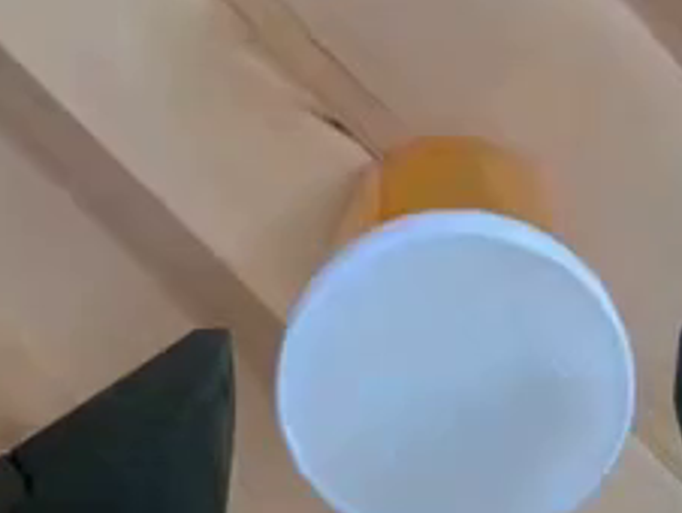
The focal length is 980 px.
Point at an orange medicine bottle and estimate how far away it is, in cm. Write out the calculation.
Pixel: (457, 378)
Endpoints: (317, 270), (622, 448)
Size in the image = sqrt((622 - 317)^2 + (448 - 270)^2) = 353 px
Actual size: about 4.5 cm
Distance = focal length * actual size / size in the image = 980 * 4.5 / 353 = 12.5 cm
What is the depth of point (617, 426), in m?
0.122
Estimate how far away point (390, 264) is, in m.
0.118
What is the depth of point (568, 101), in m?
0.180
